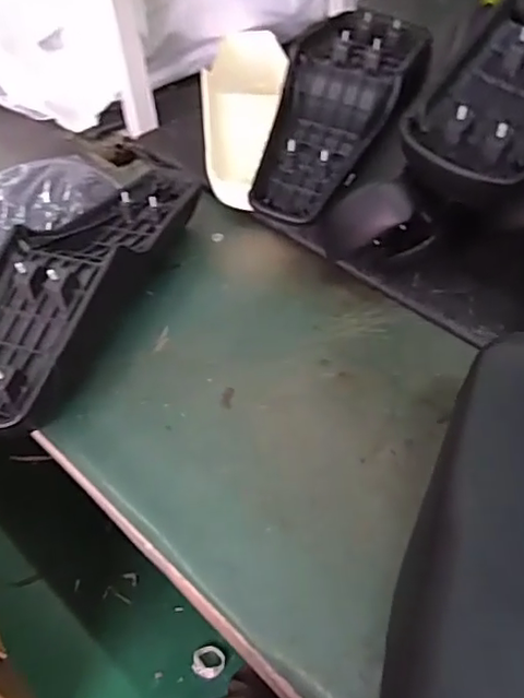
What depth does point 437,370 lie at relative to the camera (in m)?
0.806

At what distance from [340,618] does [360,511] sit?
12.0 centimetres

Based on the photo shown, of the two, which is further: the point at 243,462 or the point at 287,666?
the point at 243,462

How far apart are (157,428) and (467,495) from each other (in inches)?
15.35

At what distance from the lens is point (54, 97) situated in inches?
44.77

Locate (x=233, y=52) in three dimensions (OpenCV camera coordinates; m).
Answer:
(-0.054, -0.563, 1.319)

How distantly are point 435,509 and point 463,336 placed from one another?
32.3 centimetres

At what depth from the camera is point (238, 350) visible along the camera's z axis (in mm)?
864

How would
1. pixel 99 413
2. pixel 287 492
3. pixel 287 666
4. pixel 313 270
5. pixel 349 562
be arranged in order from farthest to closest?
pixel 313 270
pixel 99 413
pixel 287 492
pixel 349 562
pixel 287 666

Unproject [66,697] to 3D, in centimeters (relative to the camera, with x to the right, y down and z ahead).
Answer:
(-41.6, 74.0, 127.3)

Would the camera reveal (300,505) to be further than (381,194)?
No

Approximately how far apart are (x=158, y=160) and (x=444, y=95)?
1.912ft

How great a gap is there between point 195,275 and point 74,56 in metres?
0.487

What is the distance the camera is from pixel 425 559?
0.546 m

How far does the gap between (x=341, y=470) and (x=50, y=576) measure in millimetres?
1065

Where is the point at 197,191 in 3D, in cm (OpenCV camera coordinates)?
(-10.1, -24.2, 104.8)

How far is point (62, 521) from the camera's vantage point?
155.4cm

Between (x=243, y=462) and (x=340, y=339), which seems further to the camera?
(x=340, y=339)

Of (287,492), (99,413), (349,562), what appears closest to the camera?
(349,562)

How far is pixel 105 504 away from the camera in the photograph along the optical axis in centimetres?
69.7

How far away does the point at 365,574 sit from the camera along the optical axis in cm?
59.9

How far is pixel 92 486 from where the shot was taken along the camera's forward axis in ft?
2.327

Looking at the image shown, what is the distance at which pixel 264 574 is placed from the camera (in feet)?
2.024
